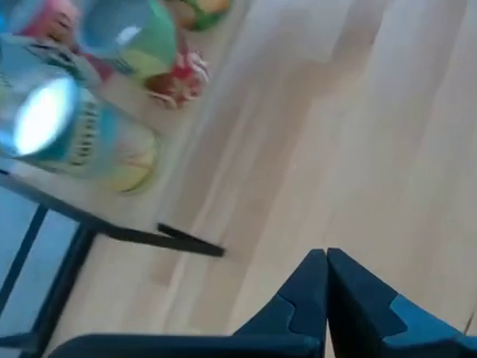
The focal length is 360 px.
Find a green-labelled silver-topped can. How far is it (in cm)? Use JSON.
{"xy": [63, 132], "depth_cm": 23.3}
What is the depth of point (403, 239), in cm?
38.3
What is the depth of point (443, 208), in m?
0.379
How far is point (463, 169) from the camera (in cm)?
38.2
